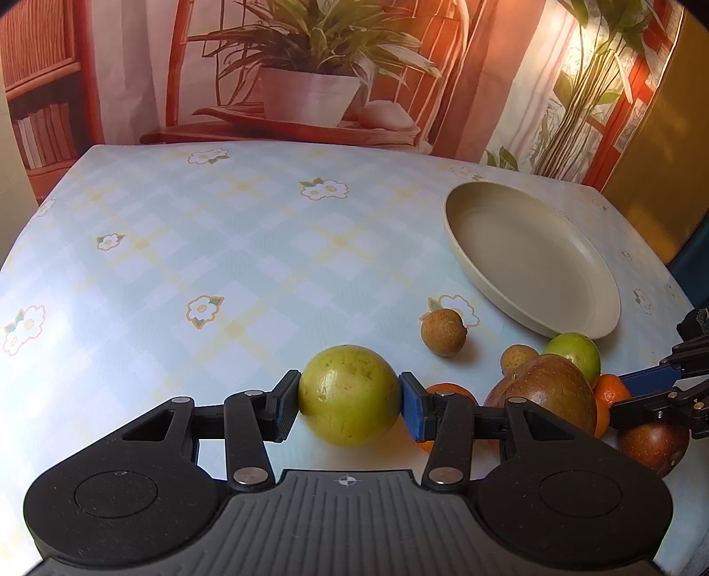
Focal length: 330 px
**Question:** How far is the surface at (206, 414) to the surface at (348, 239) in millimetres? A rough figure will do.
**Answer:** 185

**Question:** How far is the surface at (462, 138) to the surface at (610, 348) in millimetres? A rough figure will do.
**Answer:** 422

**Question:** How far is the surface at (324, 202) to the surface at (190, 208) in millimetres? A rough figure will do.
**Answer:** 115

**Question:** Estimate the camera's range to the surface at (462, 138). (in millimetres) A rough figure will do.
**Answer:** 502

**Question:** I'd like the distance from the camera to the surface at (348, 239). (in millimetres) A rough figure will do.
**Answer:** 252

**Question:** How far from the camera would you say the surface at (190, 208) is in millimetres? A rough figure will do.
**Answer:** 248

